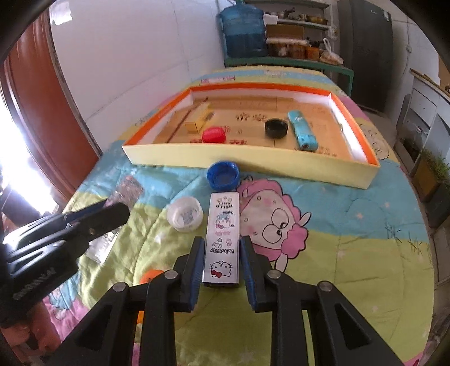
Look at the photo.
Compared with the white cap at (185, 214), does the black cap at (277, 128) have more room between it and the photo's bottom edge?
Answer: yes
Pick the item nearer the photo's right edge: the white cap at (185, 214) or the black cap at (277, 128)?
Answer: the black cap
